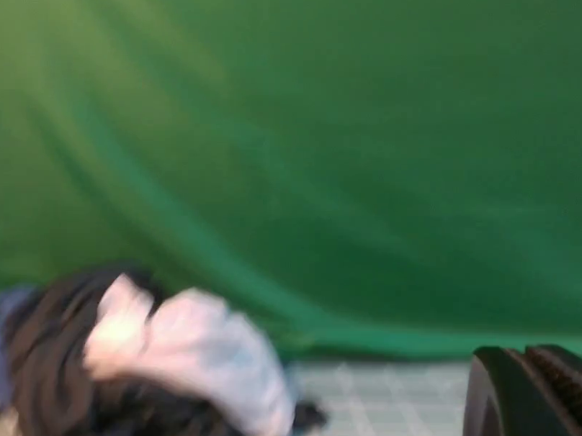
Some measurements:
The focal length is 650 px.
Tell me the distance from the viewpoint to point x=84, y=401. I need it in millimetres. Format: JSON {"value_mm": 458}
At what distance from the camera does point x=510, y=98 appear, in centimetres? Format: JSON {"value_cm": 65.9}
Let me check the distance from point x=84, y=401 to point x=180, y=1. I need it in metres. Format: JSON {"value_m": 0.371}
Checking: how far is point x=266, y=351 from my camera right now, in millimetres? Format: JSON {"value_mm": 593}
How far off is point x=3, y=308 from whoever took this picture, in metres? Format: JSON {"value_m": 0.558}
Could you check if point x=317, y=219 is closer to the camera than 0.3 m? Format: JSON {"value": false}
